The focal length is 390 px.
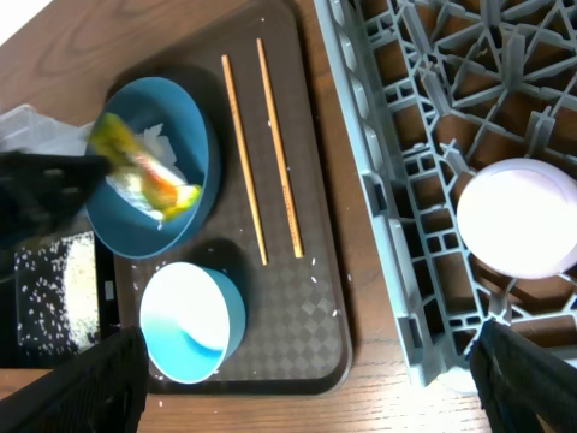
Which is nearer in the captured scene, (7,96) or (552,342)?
(552,342)

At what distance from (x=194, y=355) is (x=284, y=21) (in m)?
0.368

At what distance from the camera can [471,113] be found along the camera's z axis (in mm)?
309

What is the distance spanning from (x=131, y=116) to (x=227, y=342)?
0.294 m

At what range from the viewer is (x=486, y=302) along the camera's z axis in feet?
0.966

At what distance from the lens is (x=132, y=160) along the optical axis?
1.437ft

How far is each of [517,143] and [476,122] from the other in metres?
0.035

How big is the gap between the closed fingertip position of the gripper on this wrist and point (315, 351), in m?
0.295

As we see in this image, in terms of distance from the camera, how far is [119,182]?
0.454m

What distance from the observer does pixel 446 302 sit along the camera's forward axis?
311mm

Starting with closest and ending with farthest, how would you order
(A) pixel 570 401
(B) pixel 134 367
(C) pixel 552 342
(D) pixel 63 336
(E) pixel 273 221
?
1. (A) pixel 570 401
2. (B) pixel 134 367
3. (C) pixel 552 342
4. (E) pixel 273 221
5. (D) pixel 63 336

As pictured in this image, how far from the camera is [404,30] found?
336mm

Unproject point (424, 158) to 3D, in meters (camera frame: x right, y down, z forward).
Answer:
(0.115, -0.049, 0.322)

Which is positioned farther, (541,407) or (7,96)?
(7,96)

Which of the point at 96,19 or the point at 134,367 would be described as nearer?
the point at 134,367

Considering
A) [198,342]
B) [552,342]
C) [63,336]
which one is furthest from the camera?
[63,336]

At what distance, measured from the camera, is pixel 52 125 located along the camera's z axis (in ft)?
1.577

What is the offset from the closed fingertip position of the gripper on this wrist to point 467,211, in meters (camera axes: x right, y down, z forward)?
(0.090, -0.037, 0.105)

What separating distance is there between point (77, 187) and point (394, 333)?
0.323 metres

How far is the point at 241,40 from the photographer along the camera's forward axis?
43.3 cm

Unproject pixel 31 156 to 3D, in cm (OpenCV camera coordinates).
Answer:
(-22.3, -5.2, 34.6)

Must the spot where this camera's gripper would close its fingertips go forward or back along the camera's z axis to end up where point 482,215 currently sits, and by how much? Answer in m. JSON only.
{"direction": "forward", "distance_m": 0.099}

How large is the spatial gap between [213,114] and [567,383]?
433 mm

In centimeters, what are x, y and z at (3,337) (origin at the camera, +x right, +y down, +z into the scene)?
(-43.2, 18.3, 60.6)

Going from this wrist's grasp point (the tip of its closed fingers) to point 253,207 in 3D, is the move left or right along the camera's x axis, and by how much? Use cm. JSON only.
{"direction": "left", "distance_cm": 4.0}

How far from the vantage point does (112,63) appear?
0.549 metres

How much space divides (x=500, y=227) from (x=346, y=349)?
8.00 inches
